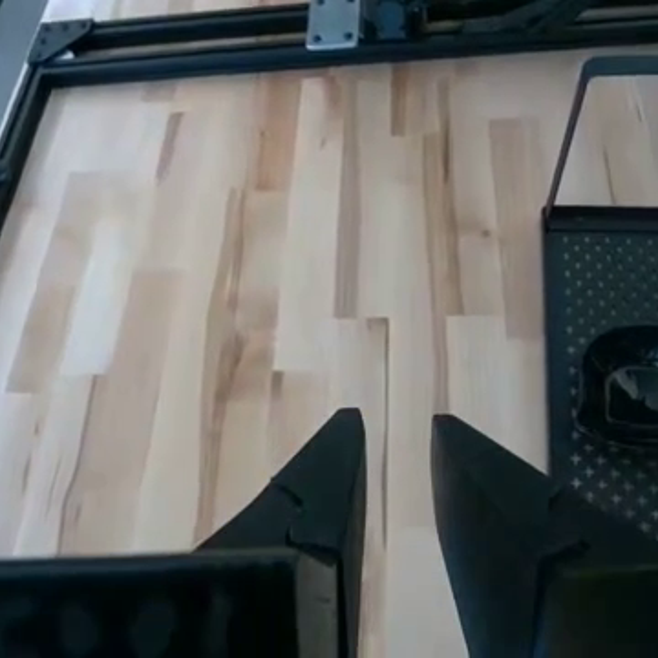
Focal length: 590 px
- the round mini plate at (649, 388) L-R distance from jaws: 18.3 centimetres to the right
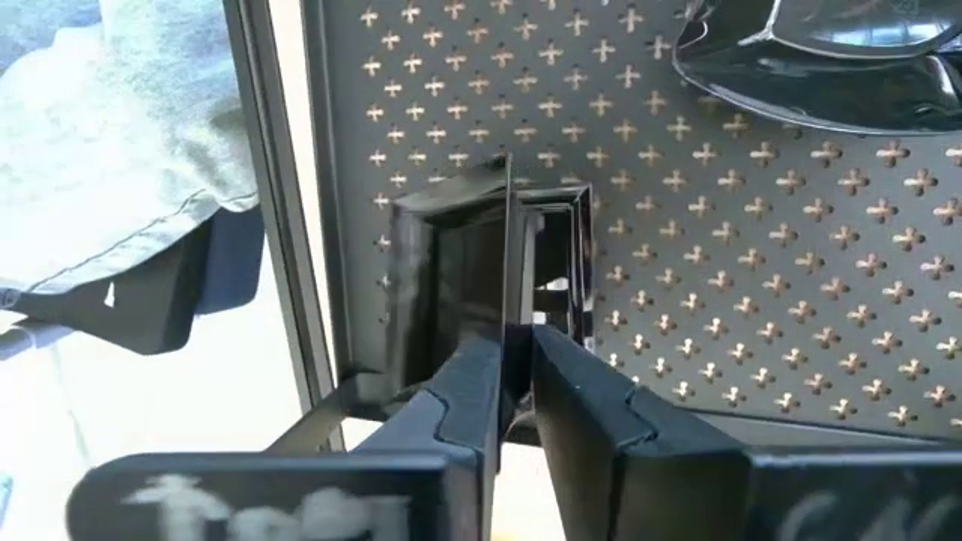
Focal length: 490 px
- the tray at (722, 301) L-R distance from jaws: 6.8 centimetres to the right
